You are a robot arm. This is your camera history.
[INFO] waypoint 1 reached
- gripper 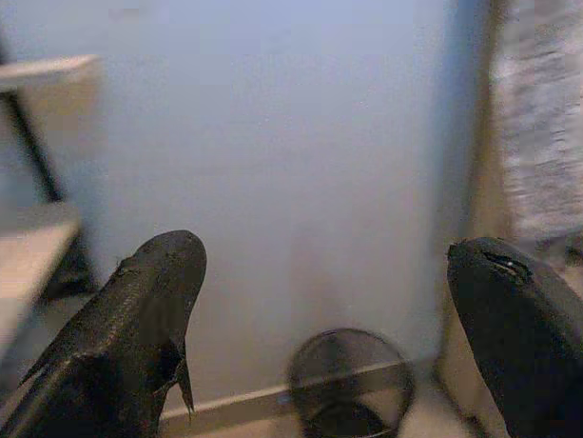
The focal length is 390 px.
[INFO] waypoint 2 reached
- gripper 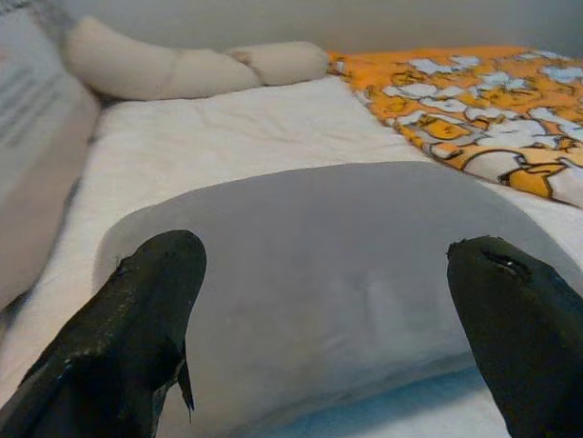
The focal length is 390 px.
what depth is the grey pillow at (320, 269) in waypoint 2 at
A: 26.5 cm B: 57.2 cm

A

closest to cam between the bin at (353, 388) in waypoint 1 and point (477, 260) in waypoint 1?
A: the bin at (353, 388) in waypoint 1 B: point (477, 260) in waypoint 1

B

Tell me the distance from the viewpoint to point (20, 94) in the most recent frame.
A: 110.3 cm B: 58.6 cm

B

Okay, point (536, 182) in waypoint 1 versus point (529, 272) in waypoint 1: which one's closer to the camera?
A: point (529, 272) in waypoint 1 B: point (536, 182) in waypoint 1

A

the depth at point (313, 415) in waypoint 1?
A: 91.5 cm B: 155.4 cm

A

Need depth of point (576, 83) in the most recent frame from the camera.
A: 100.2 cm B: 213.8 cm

A

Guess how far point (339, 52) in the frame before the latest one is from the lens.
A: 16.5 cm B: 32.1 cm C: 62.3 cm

C

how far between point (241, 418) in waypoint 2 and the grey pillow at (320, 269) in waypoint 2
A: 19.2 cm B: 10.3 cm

B

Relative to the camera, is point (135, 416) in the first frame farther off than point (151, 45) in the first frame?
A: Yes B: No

B

